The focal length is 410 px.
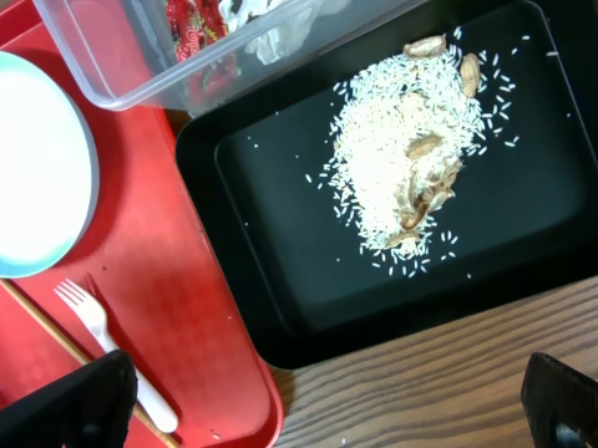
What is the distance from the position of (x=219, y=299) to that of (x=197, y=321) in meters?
0.029

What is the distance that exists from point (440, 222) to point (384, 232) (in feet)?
0.131

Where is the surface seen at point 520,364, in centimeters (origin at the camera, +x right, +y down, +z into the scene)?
(16.0, 10.1, 27.9)

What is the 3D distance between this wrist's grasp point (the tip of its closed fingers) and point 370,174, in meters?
0.207

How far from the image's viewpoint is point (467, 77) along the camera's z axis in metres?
0.259

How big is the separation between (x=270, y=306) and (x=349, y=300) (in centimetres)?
6.1

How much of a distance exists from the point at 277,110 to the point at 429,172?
0.117 meters

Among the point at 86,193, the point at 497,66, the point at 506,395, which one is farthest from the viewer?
the point at 86,193

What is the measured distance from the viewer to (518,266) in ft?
0.881

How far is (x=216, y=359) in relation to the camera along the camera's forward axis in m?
0.341

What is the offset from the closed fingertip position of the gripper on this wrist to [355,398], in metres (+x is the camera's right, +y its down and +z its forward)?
(0.038, 0.103, 0.221)

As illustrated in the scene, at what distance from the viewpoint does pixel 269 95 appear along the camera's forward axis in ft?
0.906

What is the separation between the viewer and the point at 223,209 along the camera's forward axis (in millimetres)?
309

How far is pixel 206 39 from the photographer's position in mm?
289

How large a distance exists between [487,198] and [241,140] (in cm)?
18.3

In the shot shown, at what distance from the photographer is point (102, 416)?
8.5 centimetres

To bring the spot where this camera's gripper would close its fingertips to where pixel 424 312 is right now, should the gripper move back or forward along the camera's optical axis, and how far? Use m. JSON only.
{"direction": "forward", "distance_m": 0.185}

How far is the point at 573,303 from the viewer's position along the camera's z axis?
0.865 feet

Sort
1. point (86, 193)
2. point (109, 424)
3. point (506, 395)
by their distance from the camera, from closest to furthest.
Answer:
point (109, 424) → point (506, 395) → point (86, 193)

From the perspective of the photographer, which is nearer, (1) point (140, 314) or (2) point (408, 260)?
(2) point (408, 260)

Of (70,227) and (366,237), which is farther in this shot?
(70,227)

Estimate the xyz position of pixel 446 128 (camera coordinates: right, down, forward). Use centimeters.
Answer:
(10.0, -6.4, 26.6)

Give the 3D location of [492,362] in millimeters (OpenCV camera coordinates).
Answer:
(141, 101, 284)

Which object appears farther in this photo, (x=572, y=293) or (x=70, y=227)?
(x=70, y=227)

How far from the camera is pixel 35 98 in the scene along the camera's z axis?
1.128ft

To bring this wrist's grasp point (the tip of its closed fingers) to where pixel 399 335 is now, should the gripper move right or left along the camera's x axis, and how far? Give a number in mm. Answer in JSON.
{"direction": "right", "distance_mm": 60}

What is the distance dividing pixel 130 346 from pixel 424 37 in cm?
34.0
